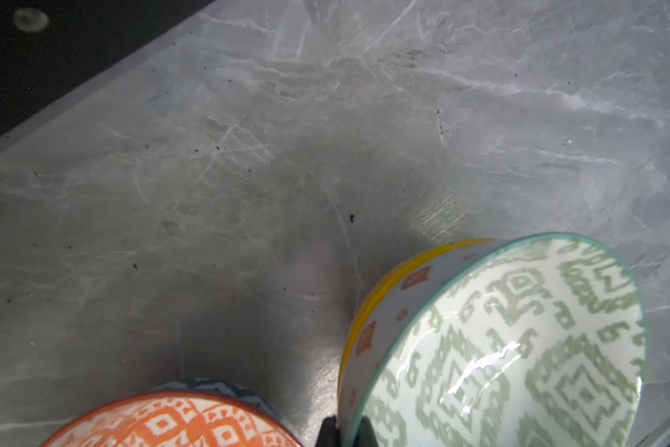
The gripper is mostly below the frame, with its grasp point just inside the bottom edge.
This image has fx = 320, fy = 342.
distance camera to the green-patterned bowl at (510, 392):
133 mm
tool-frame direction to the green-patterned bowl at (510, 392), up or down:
down
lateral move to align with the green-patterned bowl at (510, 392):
69 mm to the right
